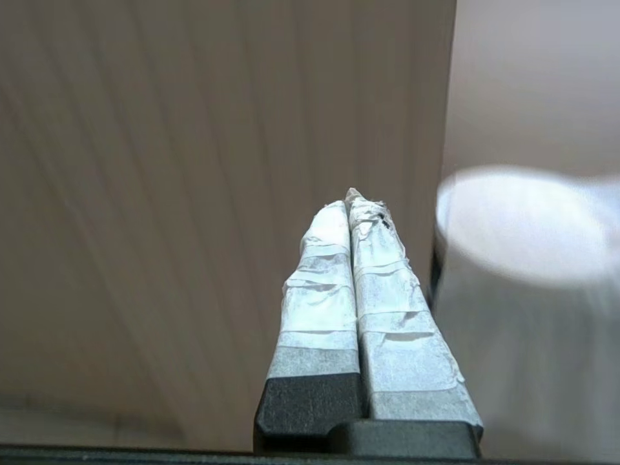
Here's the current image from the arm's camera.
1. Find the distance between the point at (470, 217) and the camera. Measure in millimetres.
Around 606 millimetres
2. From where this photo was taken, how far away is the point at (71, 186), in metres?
Around 0.529 metres
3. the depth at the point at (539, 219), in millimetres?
Around 603 millimetres
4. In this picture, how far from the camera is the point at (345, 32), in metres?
Around 0.353 metres
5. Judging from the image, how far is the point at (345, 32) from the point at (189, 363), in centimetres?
Around 59.3 centimetres
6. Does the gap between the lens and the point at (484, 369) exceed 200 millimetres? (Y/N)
Y
